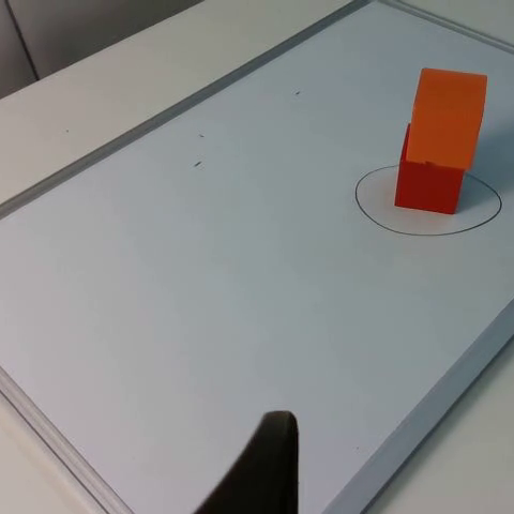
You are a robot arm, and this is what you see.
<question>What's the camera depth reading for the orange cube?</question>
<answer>0.467m</answer>
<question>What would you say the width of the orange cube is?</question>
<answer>0.051m</answer>
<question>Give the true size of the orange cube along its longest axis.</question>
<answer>0.109m</answer>
